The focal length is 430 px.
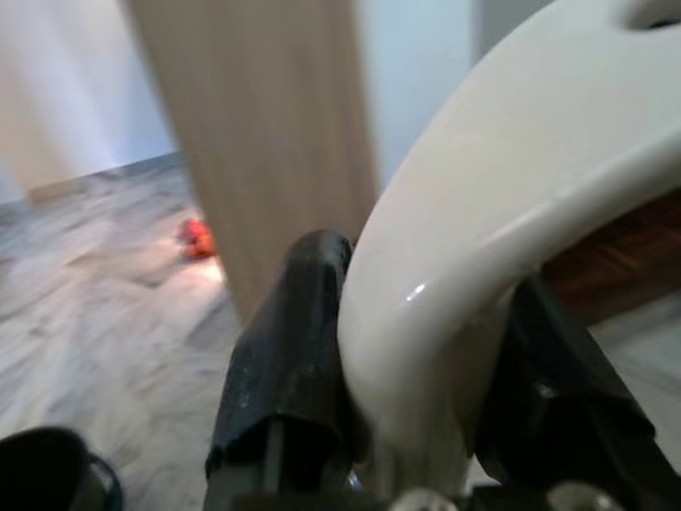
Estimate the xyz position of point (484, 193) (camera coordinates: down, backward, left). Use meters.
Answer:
(-0.010, -0.074, -0.025)

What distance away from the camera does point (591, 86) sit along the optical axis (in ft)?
0.21

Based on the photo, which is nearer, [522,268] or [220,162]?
[522,268]

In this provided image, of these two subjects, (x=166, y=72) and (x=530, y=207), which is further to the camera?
(x=166, y=72)

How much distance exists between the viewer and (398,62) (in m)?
0.83

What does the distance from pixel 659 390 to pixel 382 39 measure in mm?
932

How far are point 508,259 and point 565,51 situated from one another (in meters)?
0.04

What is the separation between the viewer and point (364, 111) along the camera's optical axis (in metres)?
1.03

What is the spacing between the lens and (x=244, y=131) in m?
0.98

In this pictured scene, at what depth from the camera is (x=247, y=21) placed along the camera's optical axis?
2.894 feet

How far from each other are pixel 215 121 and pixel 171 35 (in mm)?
184

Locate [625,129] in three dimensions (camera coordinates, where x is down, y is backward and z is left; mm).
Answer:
(-17, -60, -40)

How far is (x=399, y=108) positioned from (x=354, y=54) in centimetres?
18.8

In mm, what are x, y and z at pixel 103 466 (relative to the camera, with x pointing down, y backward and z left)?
(413, -813, 451)

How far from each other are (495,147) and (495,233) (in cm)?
1.6

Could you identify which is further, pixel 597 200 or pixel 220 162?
pixel 220 162

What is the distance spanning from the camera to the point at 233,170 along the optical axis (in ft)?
3.33

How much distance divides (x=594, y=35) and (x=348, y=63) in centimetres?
97.7

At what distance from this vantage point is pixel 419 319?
73 millimetres

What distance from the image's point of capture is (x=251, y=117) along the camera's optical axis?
0.97 meters

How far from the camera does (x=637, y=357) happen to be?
998 millimetres
